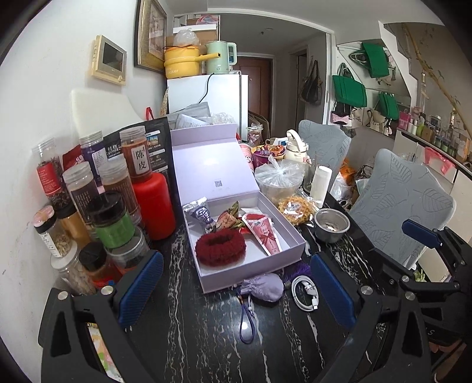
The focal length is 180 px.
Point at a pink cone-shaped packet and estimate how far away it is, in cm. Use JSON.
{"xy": [264, 232], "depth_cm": 40.6}
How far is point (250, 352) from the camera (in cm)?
21.0
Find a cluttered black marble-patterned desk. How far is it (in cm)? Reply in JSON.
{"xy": [206, 338], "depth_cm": 23.0}
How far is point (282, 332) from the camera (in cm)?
23.7
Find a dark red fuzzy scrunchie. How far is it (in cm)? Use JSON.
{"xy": [221, 247], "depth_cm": 34.5}
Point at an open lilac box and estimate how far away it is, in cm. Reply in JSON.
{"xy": [290, 235], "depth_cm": 39.4}
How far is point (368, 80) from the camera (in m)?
1.444
